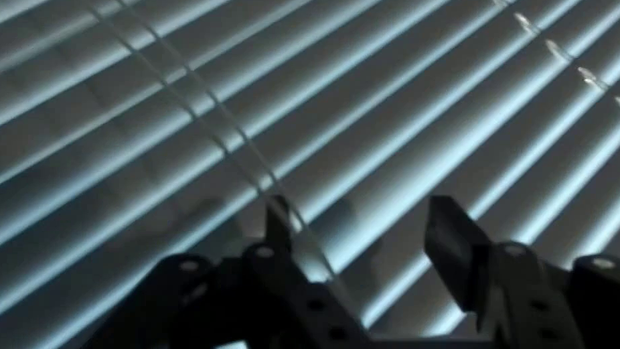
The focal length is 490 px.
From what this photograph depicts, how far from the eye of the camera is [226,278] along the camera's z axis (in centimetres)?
12.0

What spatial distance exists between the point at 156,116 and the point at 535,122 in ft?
0.676

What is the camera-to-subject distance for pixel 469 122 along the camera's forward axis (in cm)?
27.3

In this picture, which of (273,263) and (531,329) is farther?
(273,263)

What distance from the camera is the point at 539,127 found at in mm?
285

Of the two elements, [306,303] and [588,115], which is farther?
[588,115]

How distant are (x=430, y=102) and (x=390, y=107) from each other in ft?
0.080

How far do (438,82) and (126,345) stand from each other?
23.2cm

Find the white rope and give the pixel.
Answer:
[270, 173]

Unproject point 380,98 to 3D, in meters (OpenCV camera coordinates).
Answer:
(0.037, -0.040, 0.264)

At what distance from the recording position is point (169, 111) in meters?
0.228

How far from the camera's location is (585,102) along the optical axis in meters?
0.302

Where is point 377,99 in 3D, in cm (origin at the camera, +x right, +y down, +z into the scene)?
(3.5, -4.0, 26.3)

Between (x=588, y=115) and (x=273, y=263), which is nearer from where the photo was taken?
(x=273, y=263)

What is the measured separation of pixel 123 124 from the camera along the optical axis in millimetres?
219

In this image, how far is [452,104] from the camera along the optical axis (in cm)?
27.5

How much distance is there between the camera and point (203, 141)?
0.741ft
